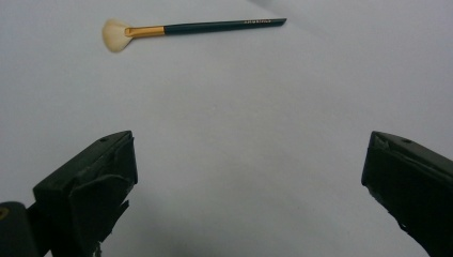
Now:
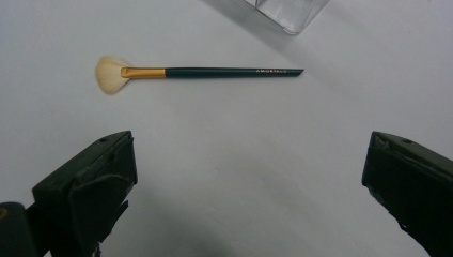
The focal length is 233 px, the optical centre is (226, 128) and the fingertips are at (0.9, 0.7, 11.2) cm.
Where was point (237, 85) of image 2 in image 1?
[228, 36]
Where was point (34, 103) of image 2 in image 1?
[49, 64]
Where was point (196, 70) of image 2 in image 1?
[191, 26]
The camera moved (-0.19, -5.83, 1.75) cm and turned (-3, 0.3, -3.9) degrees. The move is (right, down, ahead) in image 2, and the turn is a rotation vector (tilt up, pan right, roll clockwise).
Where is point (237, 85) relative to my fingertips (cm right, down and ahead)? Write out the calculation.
Match in image 1: (228, 36)
Lens distortion: small
Corrected for the turn = (228, 36) rotated by (3, -0.3, 3.9) degrees = (234, 22)
Parallax in y = 22 - 85 = -63 px
Pixels from centre = 22 - 128 = -106 px
Depth = (focal length * move down - pixels from centre * move ahead) / parallax = (233 * (-5.83) - (-106) * 1.75) / (-63) = (-1358.39 - (-185.5)) / (-63) = -1172.89 / (-63) = 18.6 cm
Right of the camera = (x - centre x) * depth / focal length = (237 - 226) * 18.6 / 233 = 0.9 cm
Down from the camera = (y - centre y) * depth / focal length = (85 - 128) * 18.6 / 233 = -3.4 cm
Offset = (right, down, depth) - fingertips = (0.9, -3.4, 18.6) - (0.9, 0.7, 11.2) = (0.0, -4.1, 7.4) cm
If I closed now, would that point be between the fingertips? no
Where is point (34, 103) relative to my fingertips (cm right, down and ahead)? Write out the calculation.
Match in image 1: (49, 64)
Lens distortion: small
Corrected for the turn = (49, 64) rotated by (3, -0.3, 3.9) degrees = (49, 38)
Parallax in y = 38 - 103 = -65 px
Pixels from centre = 38 - 128 = -90 px
Depth = (focal length * move down - pixels from centre * move ahead) / parallax = (233 * (-5.83) - (-90) * 1.75) / (-65) = (-1358.39 - (-157.5)) / (-65) = -1200.89 / (-65) = 18.5 cm
Right of the camera: about -15.4 cm
Down from the camera: about -2.0 cm
Offset = (right, down, depth) - fingertips = (-15.4, -2.0, 18.5) - (0.9, 0.7, 11.2) = (-16.3, -2.7, 7.3) cm
If I closed now, would that point be between the fingertips? no
